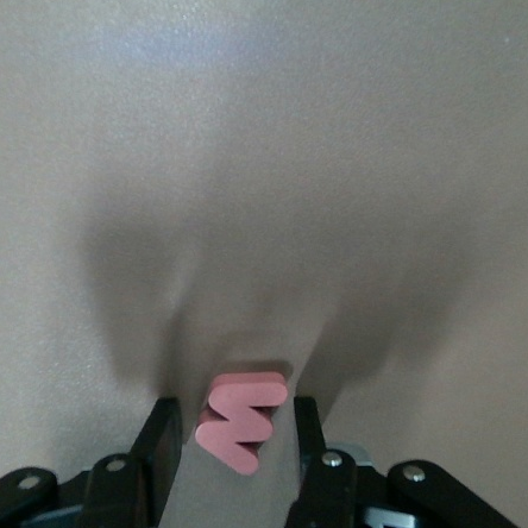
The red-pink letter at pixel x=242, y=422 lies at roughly 14.9 cm from the camera.
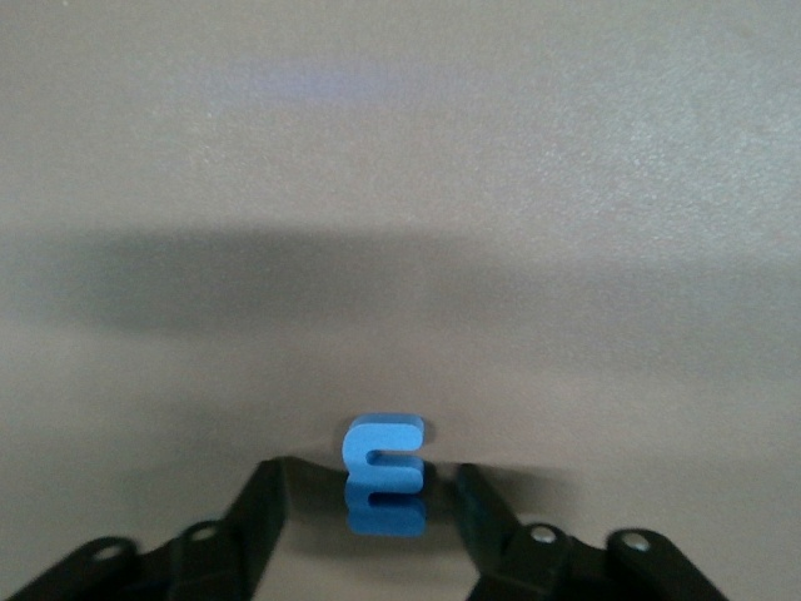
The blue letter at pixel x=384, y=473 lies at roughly 14.5 cm from the camera.
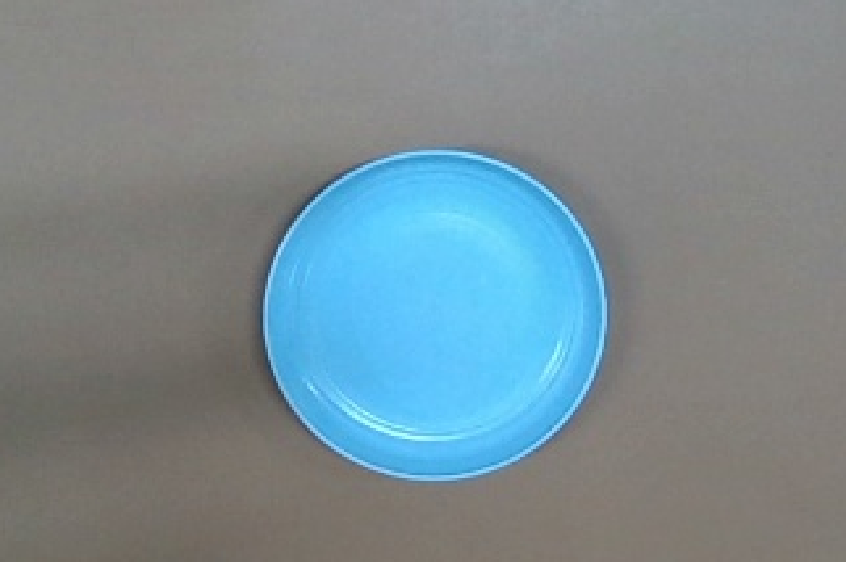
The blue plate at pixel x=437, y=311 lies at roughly 60.6 cm from the camera.
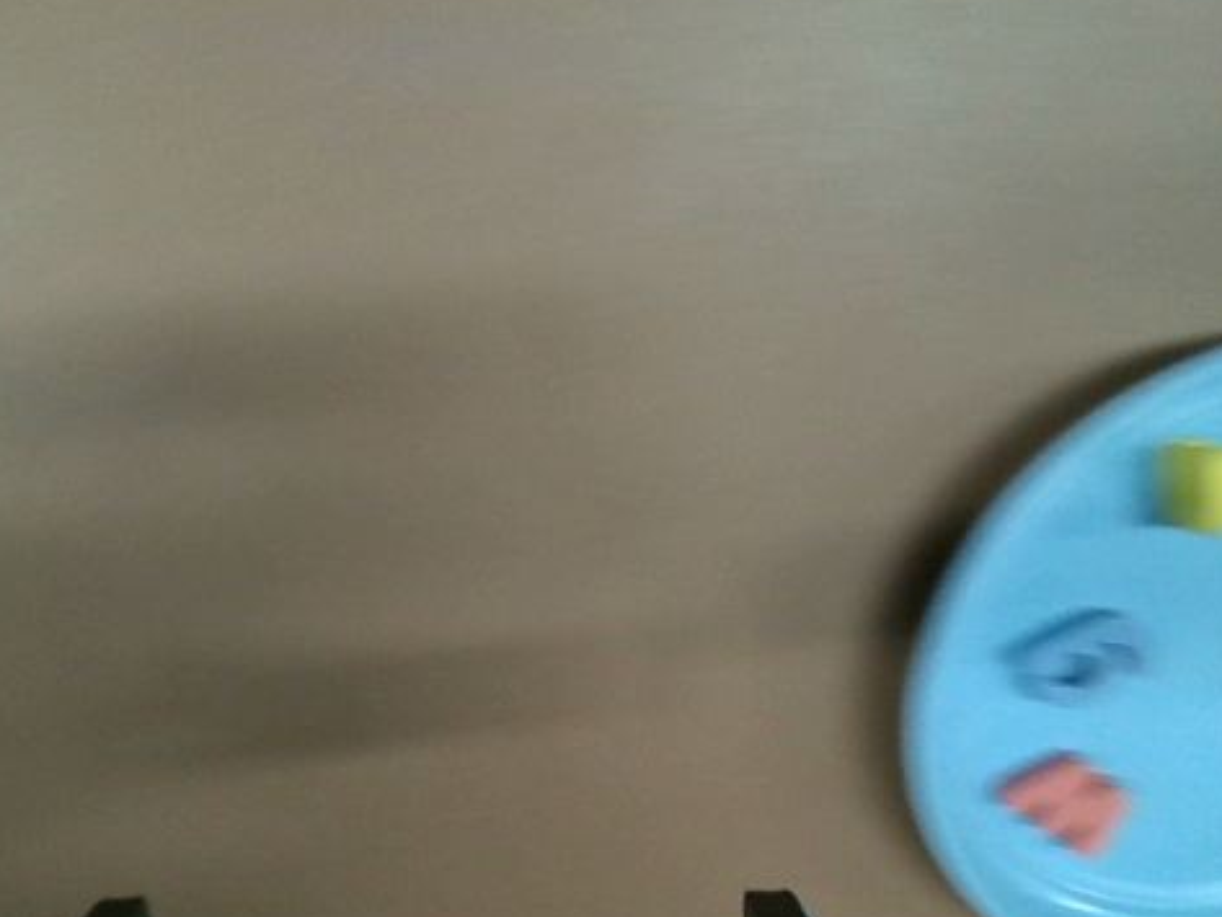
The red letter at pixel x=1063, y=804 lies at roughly 29.4 cm from the camera.
